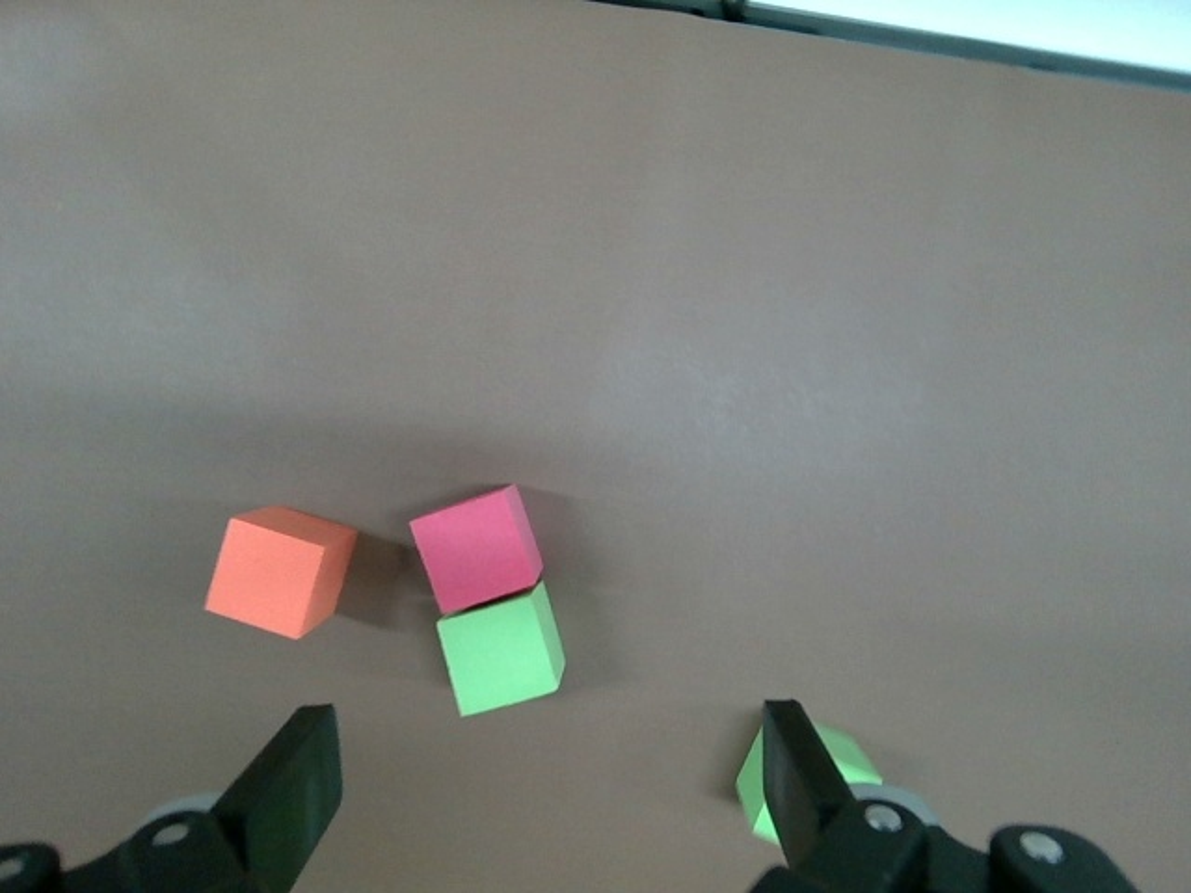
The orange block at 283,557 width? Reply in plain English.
roughly 3.0 inches
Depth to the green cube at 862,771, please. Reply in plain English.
Maybe 17.0 inches.
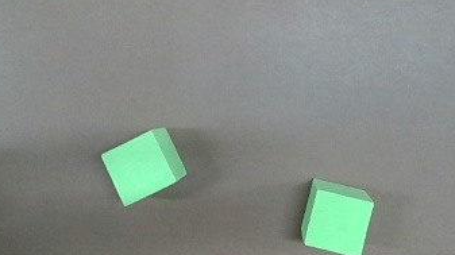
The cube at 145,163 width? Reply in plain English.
roughly 2.9 inches
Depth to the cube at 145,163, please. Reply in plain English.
Maybe 20.8 inches.
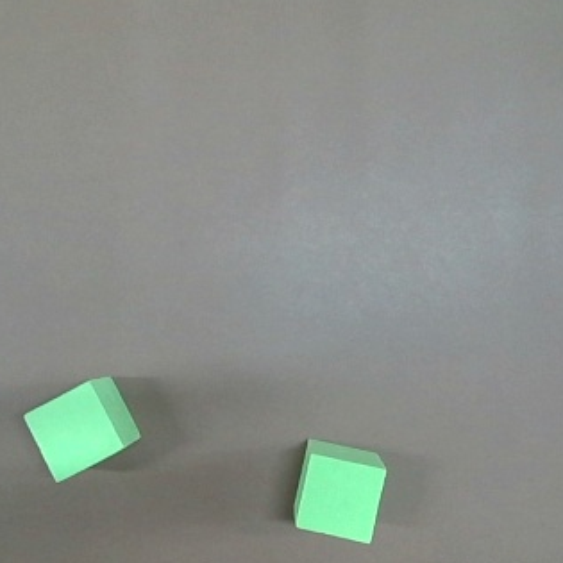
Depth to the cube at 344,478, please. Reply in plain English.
Maybe 21.1 inches.
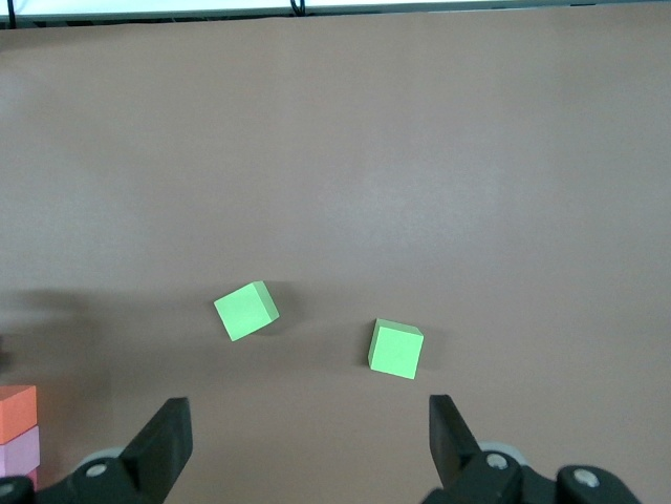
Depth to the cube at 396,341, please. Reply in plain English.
Maybe 21.3 inches.
